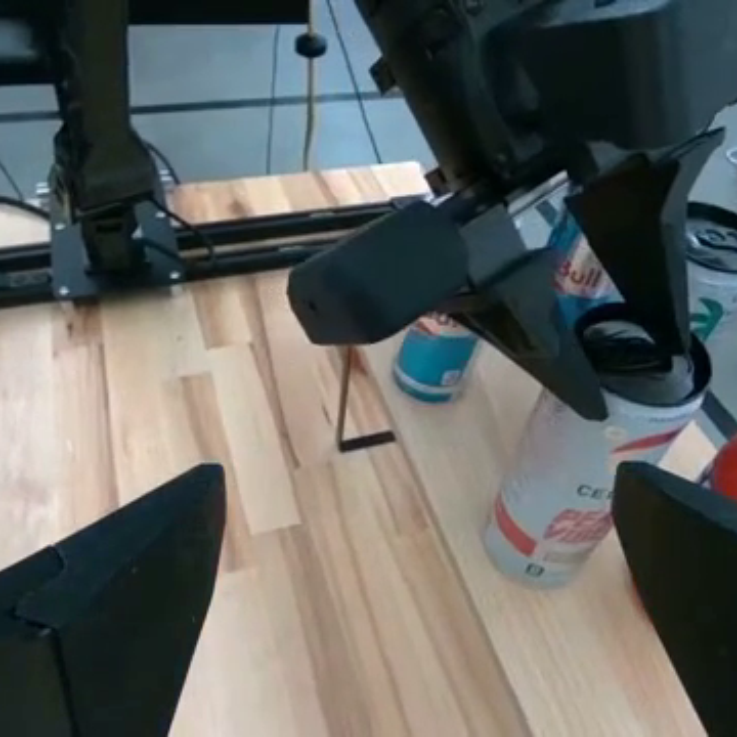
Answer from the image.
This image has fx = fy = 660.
If you scanned the image starting at its right edge, which would you reach last, the blue can located at [437, 351] or the white can located at [727, 248]?
Answer:
the blue can
If the left side of the image is trimmed away right up to the gripper, is the white can located at [727, 248] removed?
Answer:
no
